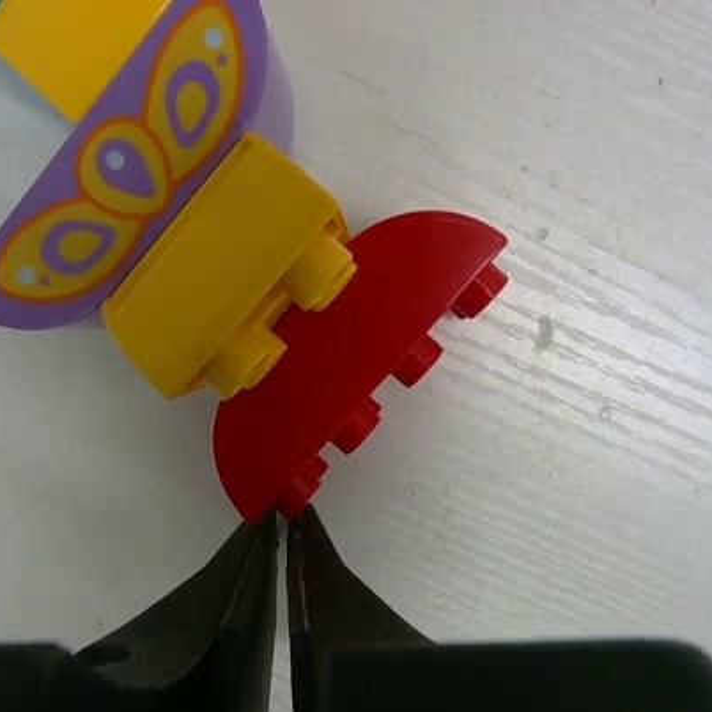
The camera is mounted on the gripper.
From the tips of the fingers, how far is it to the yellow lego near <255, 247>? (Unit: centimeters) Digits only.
6.9
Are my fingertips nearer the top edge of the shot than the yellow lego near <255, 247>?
no
